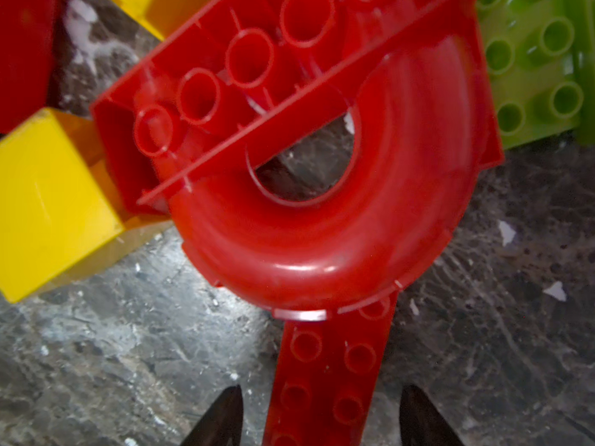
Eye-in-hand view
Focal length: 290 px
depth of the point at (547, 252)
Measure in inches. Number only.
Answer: 3.7
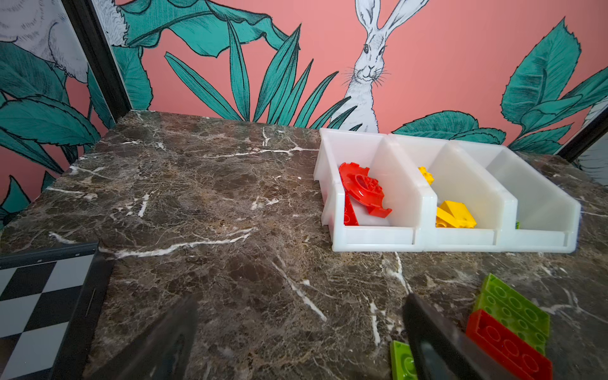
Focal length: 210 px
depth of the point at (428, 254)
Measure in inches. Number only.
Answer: 11.9
